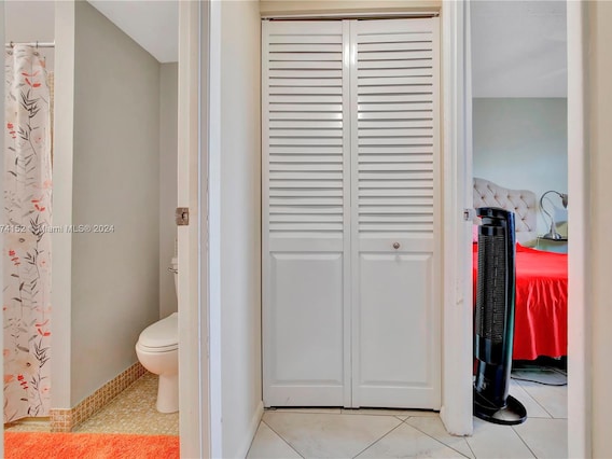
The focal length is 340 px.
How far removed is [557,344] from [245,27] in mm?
2665

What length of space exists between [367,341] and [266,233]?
82cm

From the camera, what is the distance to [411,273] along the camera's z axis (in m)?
1.85

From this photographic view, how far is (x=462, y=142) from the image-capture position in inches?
63.5

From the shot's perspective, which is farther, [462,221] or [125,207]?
[125,207]

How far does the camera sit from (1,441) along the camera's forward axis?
0.57 metres

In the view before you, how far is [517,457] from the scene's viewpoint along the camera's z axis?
1458 millimetres

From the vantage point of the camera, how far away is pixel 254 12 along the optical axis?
5.92 feet

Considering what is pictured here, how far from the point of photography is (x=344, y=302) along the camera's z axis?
1.89 m

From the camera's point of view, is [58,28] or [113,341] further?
[113,341]

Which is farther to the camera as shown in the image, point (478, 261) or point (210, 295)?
point (478, 261)

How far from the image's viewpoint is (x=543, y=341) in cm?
223

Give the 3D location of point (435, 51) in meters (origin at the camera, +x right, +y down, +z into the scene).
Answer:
(0.70, -0.96, 1.81)

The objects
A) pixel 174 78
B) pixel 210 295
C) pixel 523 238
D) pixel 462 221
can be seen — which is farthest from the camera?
pixel 523 238

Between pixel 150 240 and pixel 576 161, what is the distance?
247 centimetres

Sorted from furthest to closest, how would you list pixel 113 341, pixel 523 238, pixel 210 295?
pixel 523 238, pixel 113 341, pixel 210 295

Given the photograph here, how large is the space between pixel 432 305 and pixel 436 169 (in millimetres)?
737

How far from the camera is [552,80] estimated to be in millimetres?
3443

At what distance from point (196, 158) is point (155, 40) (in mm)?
1647

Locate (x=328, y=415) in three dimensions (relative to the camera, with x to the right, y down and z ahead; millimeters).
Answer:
(122, 1001, 1830)

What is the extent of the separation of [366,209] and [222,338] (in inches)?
39.7

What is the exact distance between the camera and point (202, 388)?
1144mm

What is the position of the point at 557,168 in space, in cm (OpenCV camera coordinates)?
(297, -72, 389)
